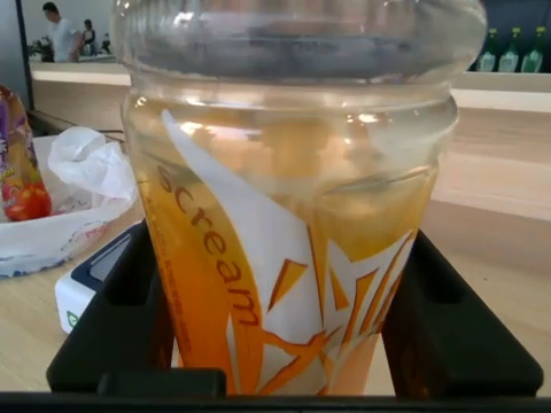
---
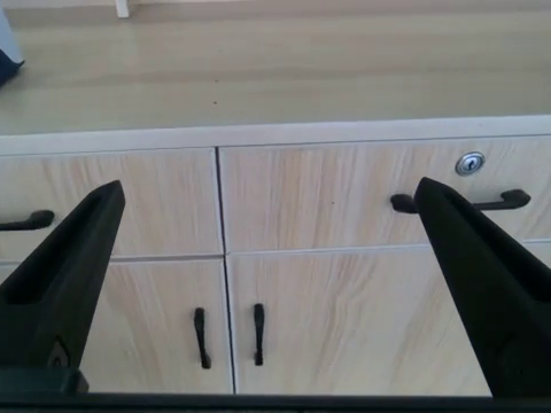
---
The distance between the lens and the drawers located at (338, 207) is 38.4 cm.
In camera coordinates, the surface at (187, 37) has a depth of 48.2 cm.
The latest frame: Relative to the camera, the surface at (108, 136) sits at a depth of 30.4 cm.
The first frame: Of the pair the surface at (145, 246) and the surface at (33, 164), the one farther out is the surface at (33, 164).
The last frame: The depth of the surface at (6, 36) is 38.9 cm.
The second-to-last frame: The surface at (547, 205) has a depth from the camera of 47.6 cm.
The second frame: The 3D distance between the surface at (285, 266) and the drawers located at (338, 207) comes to 10.0 cm.
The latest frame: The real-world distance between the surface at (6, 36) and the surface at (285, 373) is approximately 59.5 cm.
